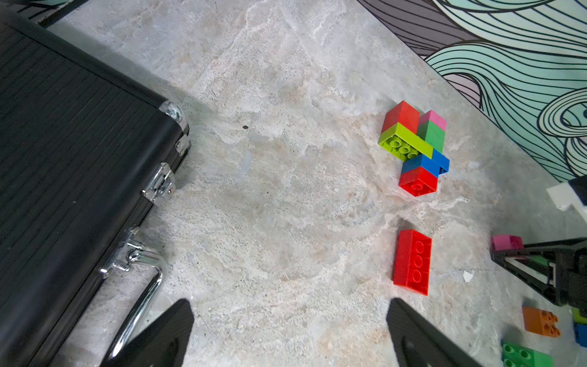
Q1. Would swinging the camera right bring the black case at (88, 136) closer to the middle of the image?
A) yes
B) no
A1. B

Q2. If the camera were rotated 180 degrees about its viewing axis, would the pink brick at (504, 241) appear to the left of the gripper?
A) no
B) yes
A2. B

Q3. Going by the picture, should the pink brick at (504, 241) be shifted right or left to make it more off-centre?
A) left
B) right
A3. B

